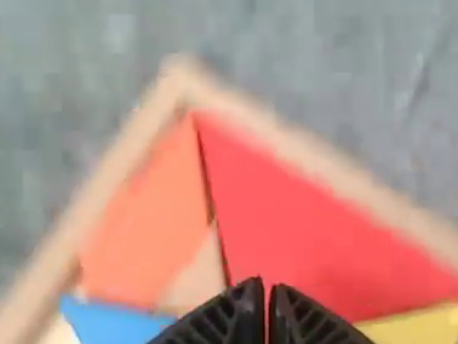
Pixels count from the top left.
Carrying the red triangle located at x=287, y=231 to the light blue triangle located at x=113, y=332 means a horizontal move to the left in the frame.
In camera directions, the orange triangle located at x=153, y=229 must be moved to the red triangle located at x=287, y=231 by 1.5 inches to the right, 0.0 inches down and 0.0 inches forward.
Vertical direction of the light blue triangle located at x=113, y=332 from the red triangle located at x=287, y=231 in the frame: down
